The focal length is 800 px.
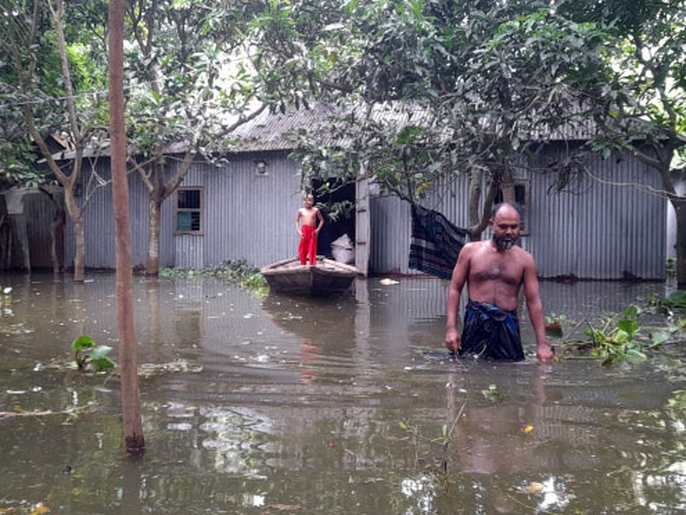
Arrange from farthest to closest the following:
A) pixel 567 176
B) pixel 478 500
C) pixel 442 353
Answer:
pixel 567 176 > pixel 442 353 > pixel 478 500

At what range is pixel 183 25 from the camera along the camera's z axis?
16559 millimetres

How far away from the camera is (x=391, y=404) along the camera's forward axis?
5624 mm

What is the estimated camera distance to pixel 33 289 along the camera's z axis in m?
14.9

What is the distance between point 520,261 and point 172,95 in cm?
928

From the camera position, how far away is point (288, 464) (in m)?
4.27

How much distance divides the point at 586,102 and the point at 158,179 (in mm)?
10827

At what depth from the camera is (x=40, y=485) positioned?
3905mm

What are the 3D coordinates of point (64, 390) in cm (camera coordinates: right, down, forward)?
(-213, 102, 604)

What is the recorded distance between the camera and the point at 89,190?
2027 centimetres

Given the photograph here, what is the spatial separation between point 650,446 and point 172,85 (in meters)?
11.6

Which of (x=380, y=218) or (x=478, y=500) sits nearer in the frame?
(x=478, y=500)

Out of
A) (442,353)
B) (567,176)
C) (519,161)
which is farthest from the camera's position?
(519,161)

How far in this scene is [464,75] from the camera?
9.36 m

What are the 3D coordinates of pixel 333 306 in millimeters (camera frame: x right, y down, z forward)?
(-154, 759, 12513)

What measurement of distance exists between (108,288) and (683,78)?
421 inches

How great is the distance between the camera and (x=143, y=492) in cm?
382

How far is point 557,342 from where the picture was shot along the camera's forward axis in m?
8.48

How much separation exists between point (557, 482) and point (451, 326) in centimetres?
296

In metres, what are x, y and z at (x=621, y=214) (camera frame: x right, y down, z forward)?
(5.74, -0.89, 16.71)

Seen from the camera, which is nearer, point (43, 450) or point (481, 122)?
point (43, 450)

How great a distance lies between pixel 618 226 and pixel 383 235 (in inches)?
199

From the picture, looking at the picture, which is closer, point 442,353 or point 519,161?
point 442,353
